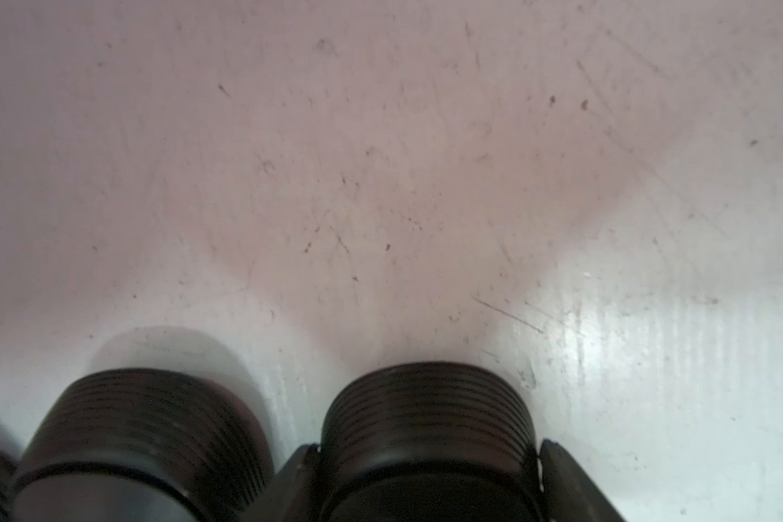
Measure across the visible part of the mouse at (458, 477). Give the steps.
True size ≈ 5.0 cm
Endpoints: (319, 477), (538, 477)
Size in pixels = 538 − 319 = 219 px
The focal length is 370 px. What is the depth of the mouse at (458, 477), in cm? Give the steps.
Distance = focal length × true size / size in pixels = 370 × 5.0 / 219 = 8.4 cm
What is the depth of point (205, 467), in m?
0.092
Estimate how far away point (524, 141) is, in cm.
9.3
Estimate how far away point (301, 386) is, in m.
0.110
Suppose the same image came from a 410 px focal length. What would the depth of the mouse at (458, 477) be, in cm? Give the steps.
Distance = focal length × true size / size in pixels = 410 × 5.0 / 219 = 9.4 cm
